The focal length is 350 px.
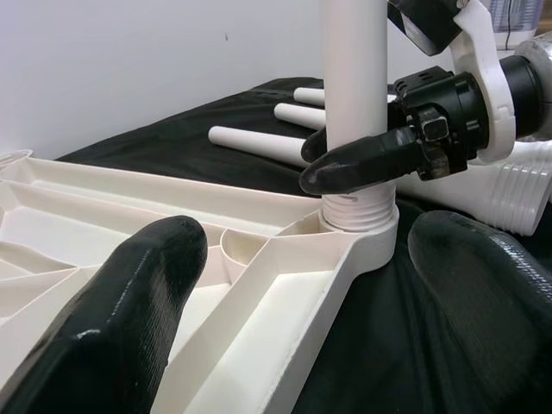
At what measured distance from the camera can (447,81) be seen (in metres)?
0.191

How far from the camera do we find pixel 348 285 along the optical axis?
22.8 cm

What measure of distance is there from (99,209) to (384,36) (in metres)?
0.277

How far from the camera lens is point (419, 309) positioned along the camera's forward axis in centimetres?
22.2

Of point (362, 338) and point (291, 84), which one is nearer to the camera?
point (362, 338)

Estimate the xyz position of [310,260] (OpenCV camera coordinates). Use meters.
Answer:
(0.020, 0.036, 0.230)

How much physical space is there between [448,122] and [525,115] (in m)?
0.041

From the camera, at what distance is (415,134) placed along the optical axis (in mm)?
192

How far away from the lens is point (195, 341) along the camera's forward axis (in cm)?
16.9

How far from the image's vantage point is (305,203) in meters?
0.265

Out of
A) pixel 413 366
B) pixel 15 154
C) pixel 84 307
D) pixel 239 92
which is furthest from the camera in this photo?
pixel 239 92

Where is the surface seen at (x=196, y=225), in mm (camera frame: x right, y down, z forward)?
(-23, 6, 98)

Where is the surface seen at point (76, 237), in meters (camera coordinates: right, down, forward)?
(-0.180, 0.029, 0.310)

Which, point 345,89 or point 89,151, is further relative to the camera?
point 89,151

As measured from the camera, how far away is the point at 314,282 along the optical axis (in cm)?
22.2

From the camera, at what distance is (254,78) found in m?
0.798

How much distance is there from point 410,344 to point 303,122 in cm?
38.3

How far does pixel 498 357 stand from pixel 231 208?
248 mm

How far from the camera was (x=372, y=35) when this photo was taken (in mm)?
187

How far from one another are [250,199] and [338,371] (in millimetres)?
145

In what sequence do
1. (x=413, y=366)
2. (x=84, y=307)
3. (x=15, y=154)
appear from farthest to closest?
(x=15, y=154)
(x=413, y=366)
(x=84, y=307)

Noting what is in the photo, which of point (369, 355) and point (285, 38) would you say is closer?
point (369, 355)

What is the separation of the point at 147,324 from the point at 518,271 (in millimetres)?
71
